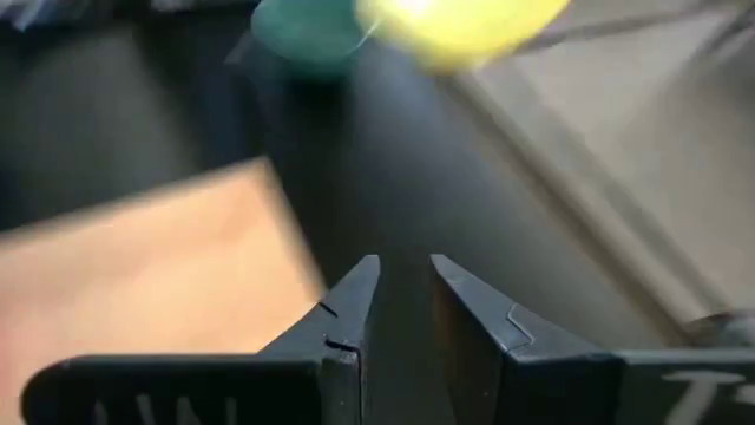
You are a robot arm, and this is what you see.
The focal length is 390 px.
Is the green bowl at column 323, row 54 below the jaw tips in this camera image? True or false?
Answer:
false
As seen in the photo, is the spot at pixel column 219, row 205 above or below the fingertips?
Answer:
above
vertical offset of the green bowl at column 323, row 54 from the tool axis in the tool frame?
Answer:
up 6.9 cm
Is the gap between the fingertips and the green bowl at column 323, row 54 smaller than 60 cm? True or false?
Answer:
true
